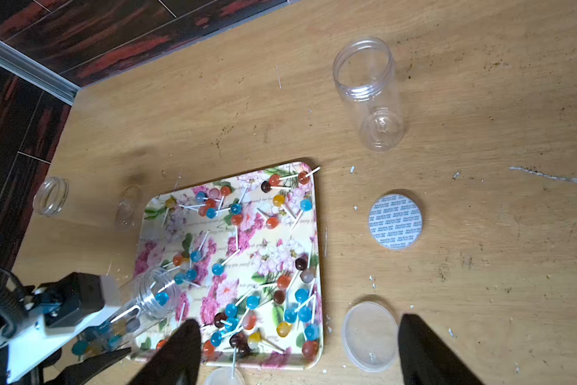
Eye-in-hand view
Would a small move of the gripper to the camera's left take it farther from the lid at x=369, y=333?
Yes.

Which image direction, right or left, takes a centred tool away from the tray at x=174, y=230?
Right.

